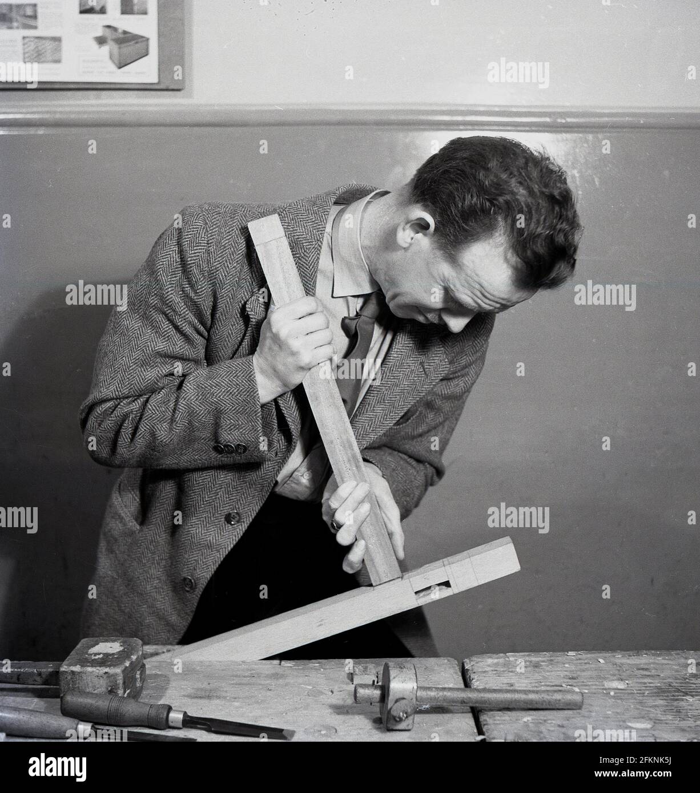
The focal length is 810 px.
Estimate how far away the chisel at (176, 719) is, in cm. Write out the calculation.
Edges: (60, 703), (292, 738)
True span: about 30.8 cm
Span in the image = sqrt((292 - 60)^2 + (738 - 703)^2) = 235 px
Depth = focal length * true span / span in the image = 810 * 30.8 / 235 = 106.2 cm
